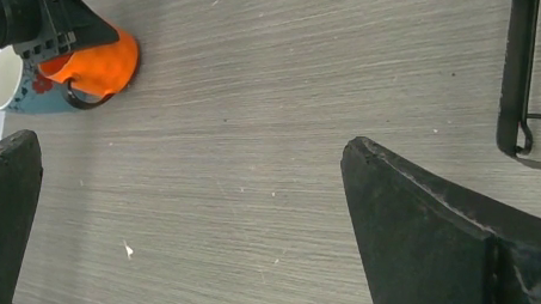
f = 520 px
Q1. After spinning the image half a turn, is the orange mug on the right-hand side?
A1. Yes.

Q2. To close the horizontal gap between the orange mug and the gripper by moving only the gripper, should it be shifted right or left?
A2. Left.

